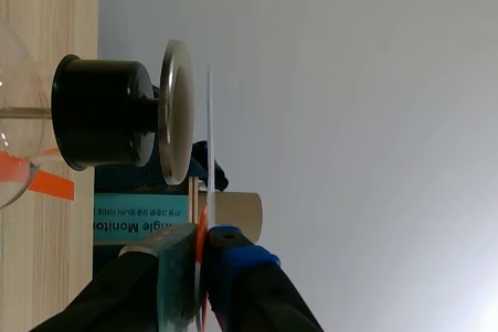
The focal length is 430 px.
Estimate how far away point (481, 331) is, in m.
1.567
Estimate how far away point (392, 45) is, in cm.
87.0
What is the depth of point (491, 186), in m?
1.109
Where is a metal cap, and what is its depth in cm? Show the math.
Position in the image: (173, 111)
Edges: (176, 40), (176, 184)
Apparent size = 184 - 40 = 144 px
True size ≈ 4.7 cm
Distance from the camera = focal length * true size / apparent size = 430 * 4.7 / 144 = 14.0 cm
